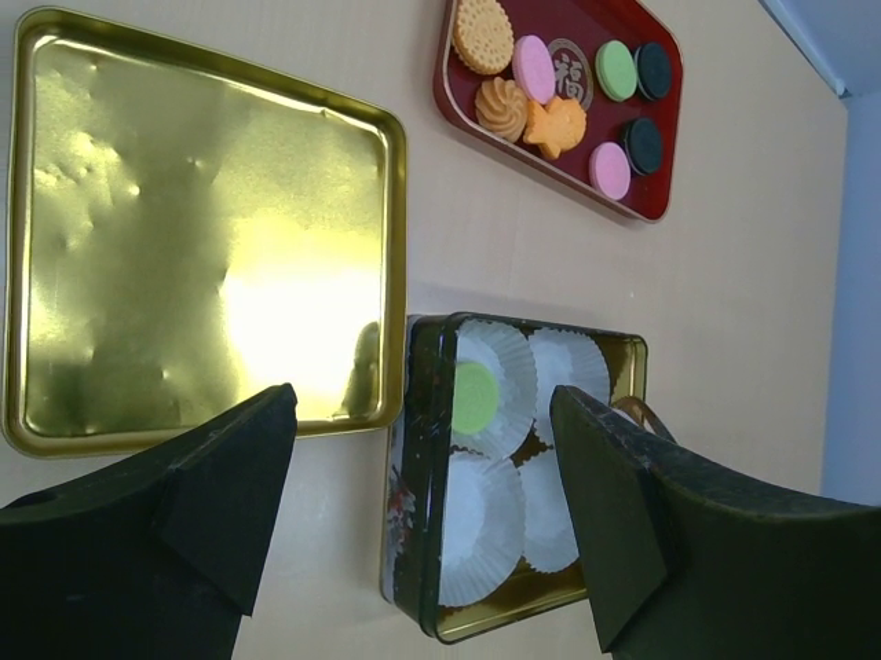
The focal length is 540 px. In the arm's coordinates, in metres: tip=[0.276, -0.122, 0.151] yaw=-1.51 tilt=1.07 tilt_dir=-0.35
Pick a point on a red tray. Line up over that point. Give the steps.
Red tray: at (573, 28)
Where the gripper would land: (260, 382)
Gap right in the picture ~ 0.223 m
Gap up in the picture ~ 0.258 m
Picture right, in the arm's axes = (cos(yaw), sin(yaw)) = (cos(-1.51), sin(-1.51)) = (0.061, -0.998)
Picture up, in the arm's axes = (-sin(yaw), cos(yaw)) = (0.998, 0.061)
Move = gap right * picture right + gap up * picture up = 0.223 * (0.061, -0.998) + 0.258 * (0.998, 0.061) = (0.271, -0.207) m
Target = tip + move = (0.276, -0.122) + (0.271, -0.207) = (0.547, -0.329) m
Length of the move = sqrt(0.271**2 + (-0.207)**2) = 0.341 m
Already lined up (within 0.02 m)? 0.341 >= 0.02, so no
